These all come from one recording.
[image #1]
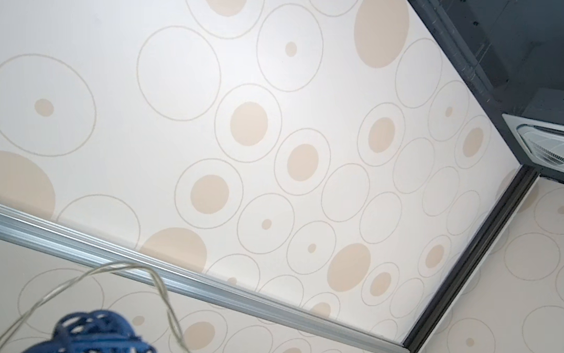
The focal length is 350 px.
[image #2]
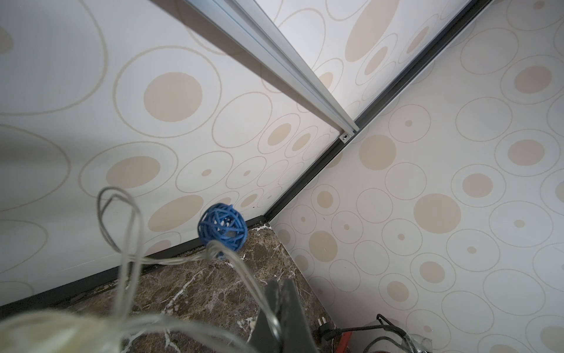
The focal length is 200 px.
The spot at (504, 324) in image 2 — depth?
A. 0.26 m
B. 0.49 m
B. 0.49 m
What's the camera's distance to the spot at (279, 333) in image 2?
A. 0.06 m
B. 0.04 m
A. 0.06 m
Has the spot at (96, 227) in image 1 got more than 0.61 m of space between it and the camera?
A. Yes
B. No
B. No
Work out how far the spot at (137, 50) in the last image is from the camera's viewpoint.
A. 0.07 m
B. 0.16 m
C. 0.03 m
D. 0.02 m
B. 0.16 m
